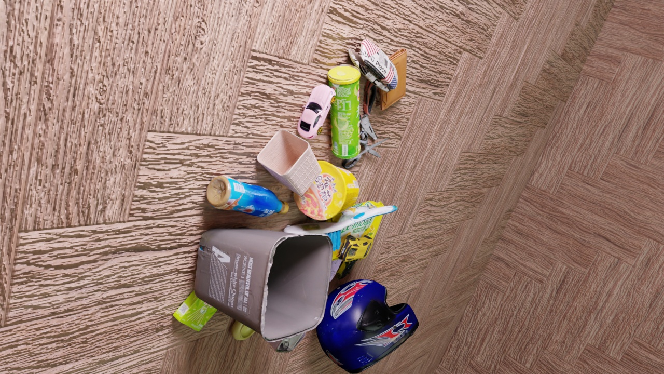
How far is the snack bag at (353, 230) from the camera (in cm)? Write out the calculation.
Edge pixels: (381, 202), (333, 260)
Physical size ≈ 21.4 cm
Size in the image = √((381 − 333)² + (260 − 202)²) = 75 px
Focal length ≈ 480 px
Depth = focal length × physical size / size in the image = 480 × 21.4 / 75 = 137.0 cm
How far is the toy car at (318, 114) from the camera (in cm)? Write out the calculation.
Edge pixels: (327, 85), (303, 138)
Physical size ≈ 12.5 cm
Size in the image = √((327 − 303)² + (138 − 85)²) = 58 px
Depth = focal length × physical size / size in the image = 480 × 12.5 / 58 = 103.4 cm
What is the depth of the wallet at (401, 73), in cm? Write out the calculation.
Edge pixels: (403, 48), (382, 110)
Physical size ≈ 16.8 cm
Size in the image = √((403 − 382)² + (110 − 48)²) = 65 px
Depth = focal length × physical size / size in the image = 480 × 16.8 / 65 = 124.1 cm
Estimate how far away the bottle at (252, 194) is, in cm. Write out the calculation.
Edge pixels: (206, 187), (288, 210)
Physical size ≈ 17.8 cm
Size in the image = √((288 − 206)² + (210 − 187)²) = 85 px
Depth = focal length × physical size / size in the image = 480 × 17.8 / 85 = 100.5 cm
